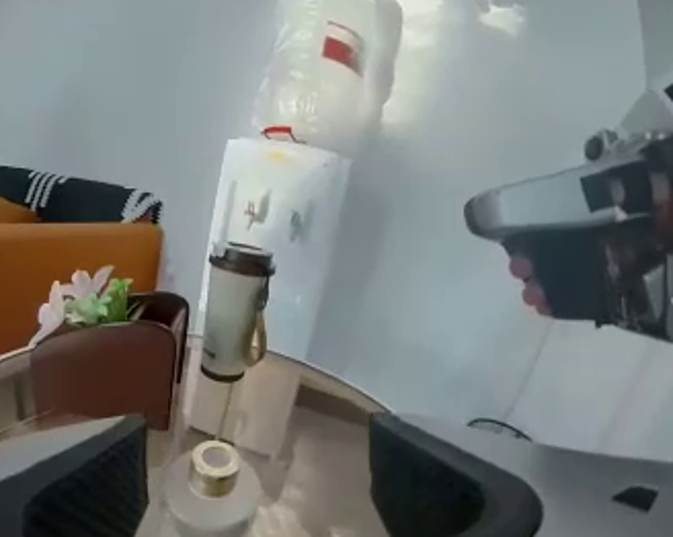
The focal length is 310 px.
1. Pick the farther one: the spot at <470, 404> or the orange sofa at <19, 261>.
spot at <470, 404>
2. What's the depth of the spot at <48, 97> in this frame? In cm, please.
100.5
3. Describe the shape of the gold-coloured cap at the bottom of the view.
The gold-coloured cap is a short, round ring.
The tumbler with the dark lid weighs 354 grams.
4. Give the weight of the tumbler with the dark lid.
The tumbler with the dark lid weighs 354 grams.
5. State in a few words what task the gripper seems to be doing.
Reaching for something on the table
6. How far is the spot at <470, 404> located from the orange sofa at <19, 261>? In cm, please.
138.8
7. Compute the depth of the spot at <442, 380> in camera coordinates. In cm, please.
101.8
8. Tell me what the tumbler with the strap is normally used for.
It is normally used for carrying and drinking beverages.
